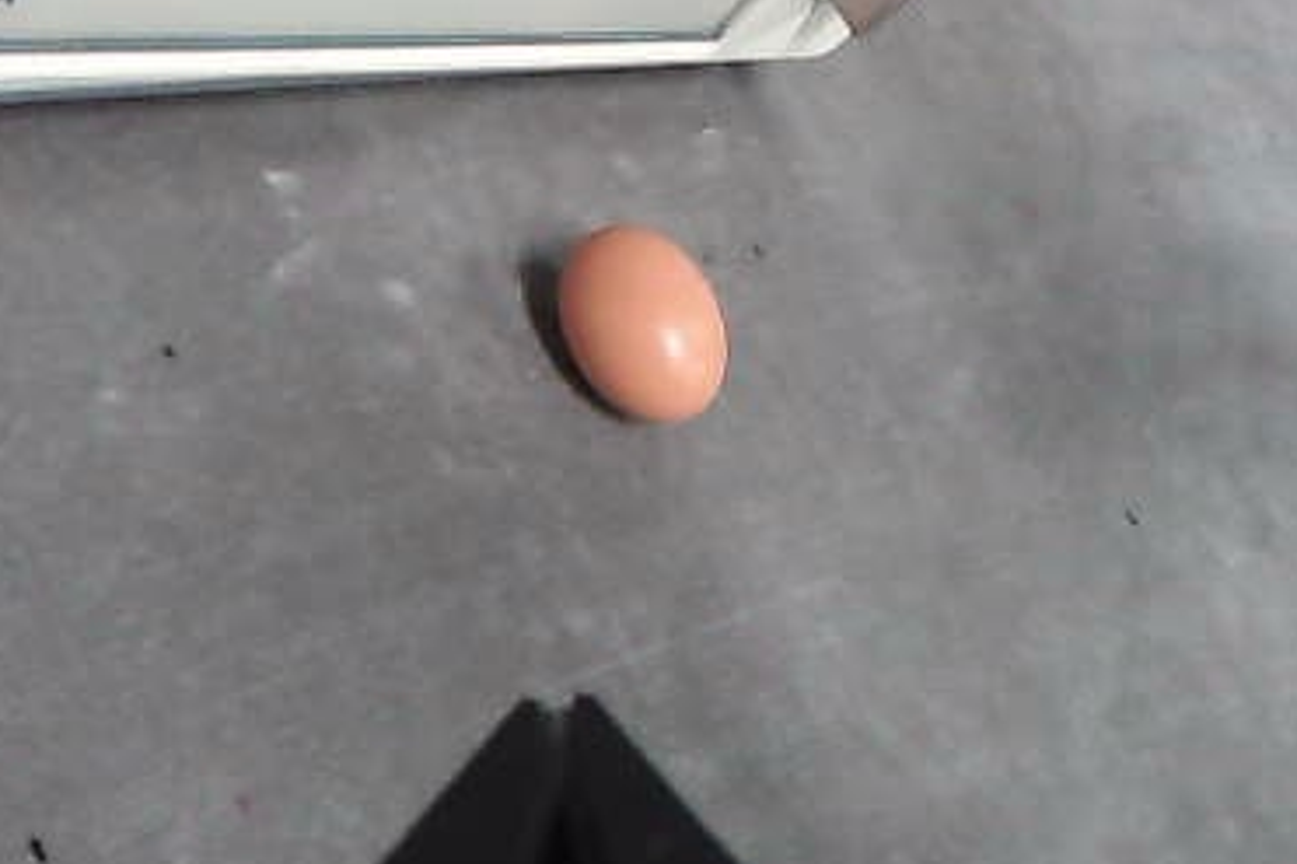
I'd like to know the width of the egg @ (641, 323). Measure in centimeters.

roughly 4.8 centimeters

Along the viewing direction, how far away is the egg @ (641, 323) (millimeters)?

Approximately 439 millimeters.

